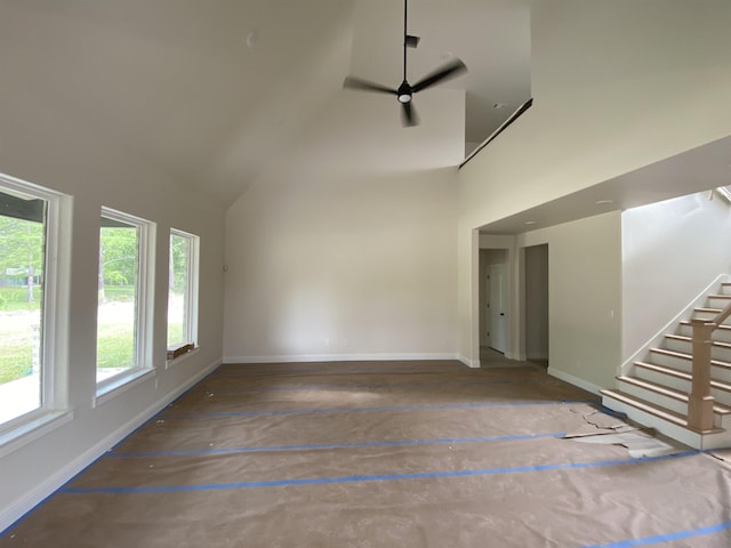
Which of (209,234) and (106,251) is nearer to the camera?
(106,251)

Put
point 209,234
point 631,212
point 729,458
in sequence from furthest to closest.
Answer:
point 209,234 > point 631,212 > point 729,458

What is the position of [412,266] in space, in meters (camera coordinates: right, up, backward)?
(0.91, 0.14, -6.42)

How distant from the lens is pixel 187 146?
11.7ft

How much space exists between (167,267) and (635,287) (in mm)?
5752

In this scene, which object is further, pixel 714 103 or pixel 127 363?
pixel 127 363

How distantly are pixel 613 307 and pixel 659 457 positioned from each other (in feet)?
6.31

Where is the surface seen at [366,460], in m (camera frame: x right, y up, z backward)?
(0.00, -1.55, -2.77)

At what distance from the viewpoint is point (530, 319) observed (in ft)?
21.9

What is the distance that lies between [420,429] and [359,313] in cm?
314

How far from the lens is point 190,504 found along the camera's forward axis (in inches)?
87.6

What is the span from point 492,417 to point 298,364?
348 centimetres

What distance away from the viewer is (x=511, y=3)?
4.14 m

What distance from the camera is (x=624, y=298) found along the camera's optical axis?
414 centimetres

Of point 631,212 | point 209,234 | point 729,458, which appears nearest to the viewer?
point 729,458

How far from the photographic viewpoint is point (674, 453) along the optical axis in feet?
9.59

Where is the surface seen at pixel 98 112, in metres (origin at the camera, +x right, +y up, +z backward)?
(-1.99, 1.21, -2.50)

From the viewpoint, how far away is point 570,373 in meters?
5.04

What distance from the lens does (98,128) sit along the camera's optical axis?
265 centimetres

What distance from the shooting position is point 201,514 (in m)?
2.13

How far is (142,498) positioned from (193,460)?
1.65ft

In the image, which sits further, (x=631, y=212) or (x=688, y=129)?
(x=631, y=212)

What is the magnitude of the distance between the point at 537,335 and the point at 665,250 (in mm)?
2952
